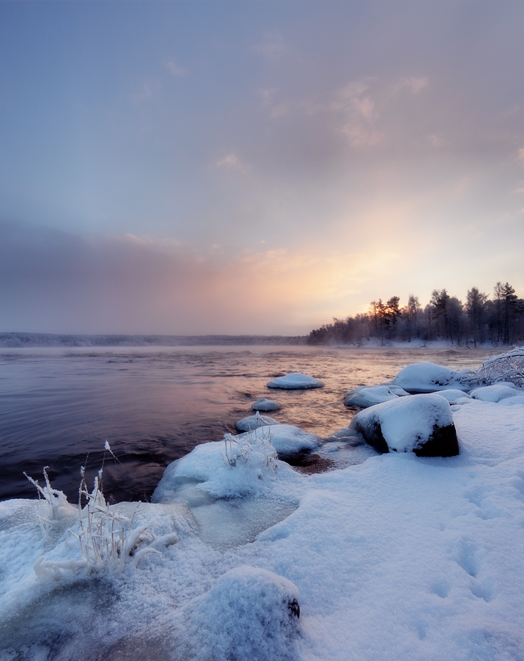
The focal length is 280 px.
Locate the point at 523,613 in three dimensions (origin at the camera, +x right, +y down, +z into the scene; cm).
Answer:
(150, 162, 158)

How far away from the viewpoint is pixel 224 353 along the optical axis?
120ft

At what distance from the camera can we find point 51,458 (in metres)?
4.95

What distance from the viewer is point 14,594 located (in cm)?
171

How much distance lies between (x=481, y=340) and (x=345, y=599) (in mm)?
54623

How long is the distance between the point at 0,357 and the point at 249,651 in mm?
36224

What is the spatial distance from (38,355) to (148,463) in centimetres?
3464

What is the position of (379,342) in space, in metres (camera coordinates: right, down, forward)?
(22.26, 2.32, 52.34)

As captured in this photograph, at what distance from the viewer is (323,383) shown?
12.8 meters

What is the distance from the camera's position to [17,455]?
507 cm

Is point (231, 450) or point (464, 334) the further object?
point (464, 334)

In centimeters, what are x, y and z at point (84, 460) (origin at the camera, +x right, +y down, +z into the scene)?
(-316, 231, 491)

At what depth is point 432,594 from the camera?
1734mm

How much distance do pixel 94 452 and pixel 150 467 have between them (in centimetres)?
142

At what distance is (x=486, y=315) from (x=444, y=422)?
2088 inches

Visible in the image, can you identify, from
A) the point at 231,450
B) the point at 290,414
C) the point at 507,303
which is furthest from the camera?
the point at 507,303

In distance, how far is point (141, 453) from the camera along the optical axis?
5.20 meters

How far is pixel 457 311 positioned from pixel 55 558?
54.5 meters

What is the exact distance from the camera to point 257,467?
369 cm

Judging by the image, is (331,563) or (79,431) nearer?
(331,563)

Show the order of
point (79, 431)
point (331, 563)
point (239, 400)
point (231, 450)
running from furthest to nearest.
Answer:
point (239, 400) → point (79, 431) → point (231, 450) → point (331, 563)

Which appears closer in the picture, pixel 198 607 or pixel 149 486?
pixel 198 607

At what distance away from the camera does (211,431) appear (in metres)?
6.54
